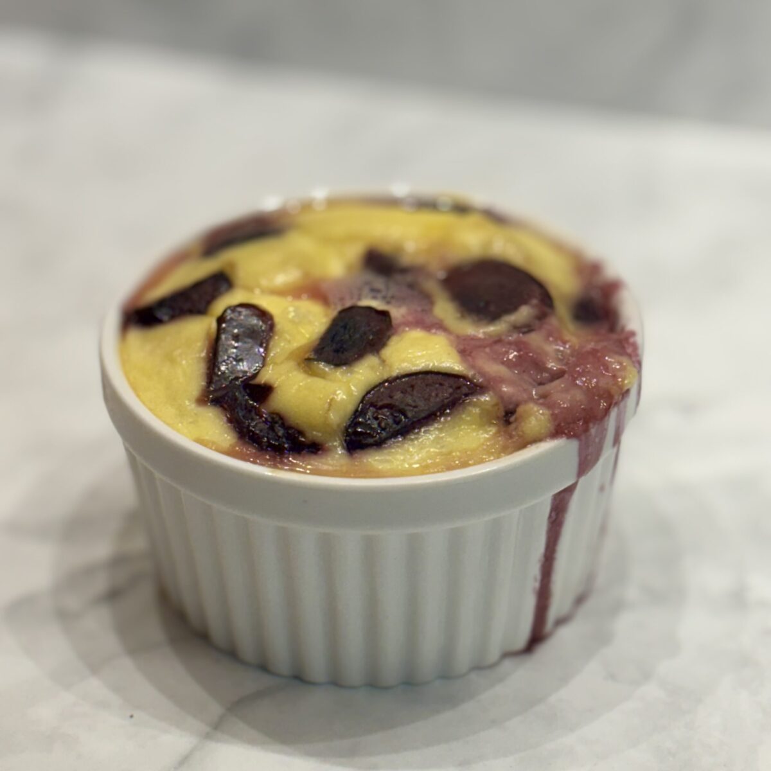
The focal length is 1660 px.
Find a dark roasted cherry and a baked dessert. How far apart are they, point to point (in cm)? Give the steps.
Dark roasted cherry: pixel (403, 407), depth ≈ 26.5 cm
Baked dessert: pixel (378, 339), depth ≈ 27.6 cm
Gap across the image ≈ 1.2 cm
Depth gap = 27.6 - 26.5 = 1.1 cm
Straight-line distance = sqrt(gap across the image^2 + depth gap^2) = sqrt(1.2^2 + 1.1^2) = 1.6 cm
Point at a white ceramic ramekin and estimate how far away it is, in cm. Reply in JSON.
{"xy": [371, 547], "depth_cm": 26.8}
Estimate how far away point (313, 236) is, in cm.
31.0
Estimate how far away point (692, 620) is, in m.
0.298
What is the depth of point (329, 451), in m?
0.264
